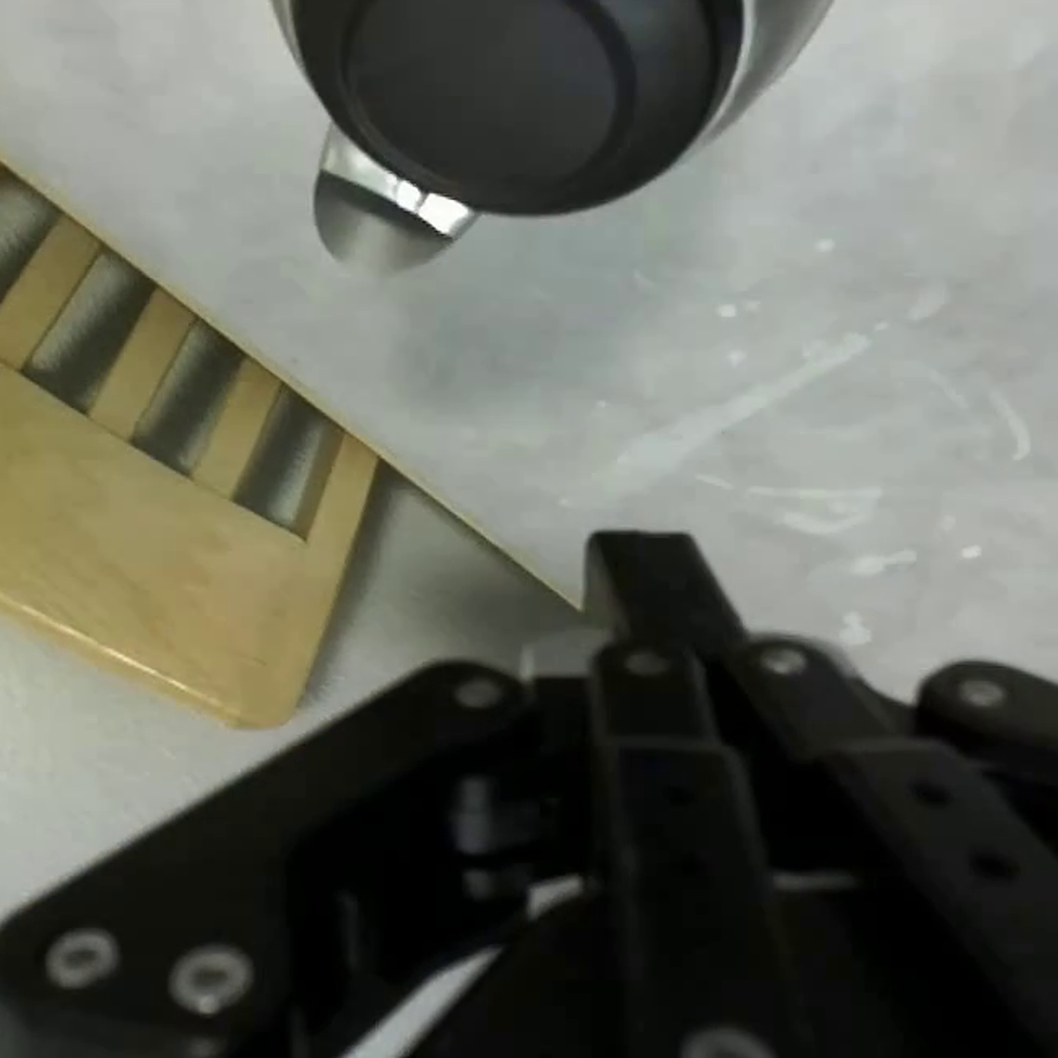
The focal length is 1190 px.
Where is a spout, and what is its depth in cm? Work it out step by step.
Pixel: (381, 213)
Edge pixels: (316, 181), (437, 254)
Apparent span = √((437 - 316)² + (254 - 181)²) = 141 px
True span ≈ 3.4 cm
Distance = focal length × true span / apparent span = 1190 × 3.4 / 141 = 28.7 cm
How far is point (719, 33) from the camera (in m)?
0.208
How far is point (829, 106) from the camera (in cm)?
46.0
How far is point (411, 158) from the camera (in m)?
0.240
